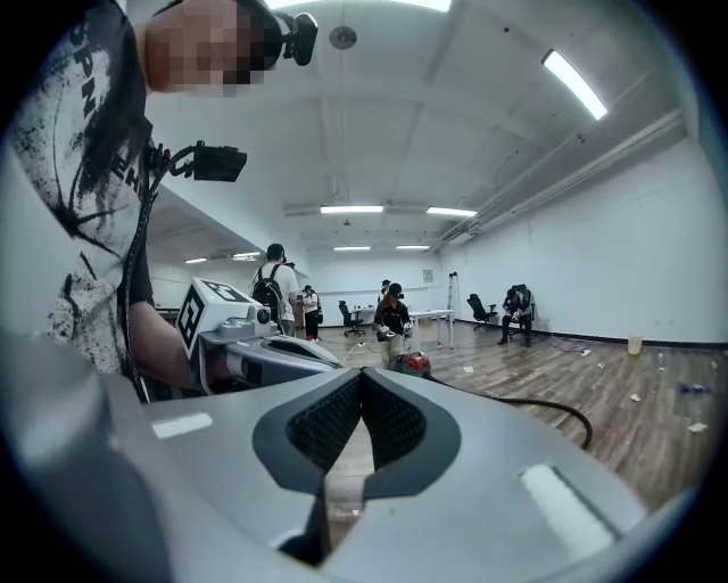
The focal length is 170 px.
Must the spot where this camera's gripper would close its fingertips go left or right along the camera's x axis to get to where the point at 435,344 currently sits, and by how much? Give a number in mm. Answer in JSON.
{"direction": "right", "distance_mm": 1576}

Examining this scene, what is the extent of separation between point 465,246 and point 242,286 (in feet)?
25.63

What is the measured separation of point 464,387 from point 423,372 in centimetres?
60.4

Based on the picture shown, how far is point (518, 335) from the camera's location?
10.052 feet

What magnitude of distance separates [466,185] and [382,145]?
7.506 feet

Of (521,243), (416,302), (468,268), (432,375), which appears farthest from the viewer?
(416,302)

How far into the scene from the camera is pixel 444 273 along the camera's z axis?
20.730 ft

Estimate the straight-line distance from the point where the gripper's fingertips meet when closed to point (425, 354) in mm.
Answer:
3346

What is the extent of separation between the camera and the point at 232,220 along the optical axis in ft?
7.53

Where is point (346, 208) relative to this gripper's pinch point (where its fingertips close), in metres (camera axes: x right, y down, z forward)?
(-0.339, -1.554, 3.047)

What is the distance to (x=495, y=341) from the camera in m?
3.08

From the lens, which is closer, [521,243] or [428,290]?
[521,243]

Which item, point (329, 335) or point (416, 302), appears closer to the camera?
point (329, 335)

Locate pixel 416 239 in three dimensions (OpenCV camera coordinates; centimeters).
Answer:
(183.0, -165.5, 579.6)

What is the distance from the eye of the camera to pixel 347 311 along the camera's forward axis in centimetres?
527.5

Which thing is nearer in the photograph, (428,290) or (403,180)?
(403,180)

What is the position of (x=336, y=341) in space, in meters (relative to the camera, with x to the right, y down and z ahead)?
(-0.758, 1.446, 4.498)

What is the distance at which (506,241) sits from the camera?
3.64 meters

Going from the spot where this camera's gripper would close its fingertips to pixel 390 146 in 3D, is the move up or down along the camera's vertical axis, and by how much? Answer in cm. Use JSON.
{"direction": "up", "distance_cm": 257.5}

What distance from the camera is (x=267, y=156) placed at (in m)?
2.54

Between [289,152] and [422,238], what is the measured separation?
4.78 m

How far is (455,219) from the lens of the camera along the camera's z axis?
470.6 cm

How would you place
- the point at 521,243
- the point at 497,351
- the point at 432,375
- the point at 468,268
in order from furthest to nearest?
the point at 468,268
the point at 521,243
the point at 497,351
the point at 432,375

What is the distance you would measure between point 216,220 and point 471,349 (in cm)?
478.7

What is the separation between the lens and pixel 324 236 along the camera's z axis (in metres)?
5.69

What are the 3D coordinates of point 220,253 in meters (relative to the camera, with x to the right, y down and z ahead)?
(-5.317, -1.244, 5.251)

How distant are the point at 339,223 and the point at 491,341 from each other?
16.323 feet
